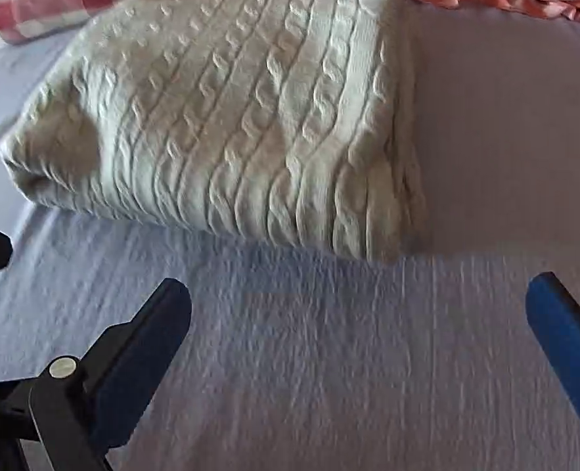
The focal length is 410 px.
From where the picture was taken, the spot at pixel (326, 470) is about 127 mm away.
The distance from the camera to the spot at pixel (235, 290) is 171 mm.
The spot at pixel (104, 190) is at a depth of 169 mm.
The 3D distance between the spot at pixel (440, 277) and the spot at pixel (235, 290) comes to 86 mm.
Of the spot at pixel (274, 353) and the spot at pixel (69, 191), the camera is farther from the spot at pixel (69, 191).
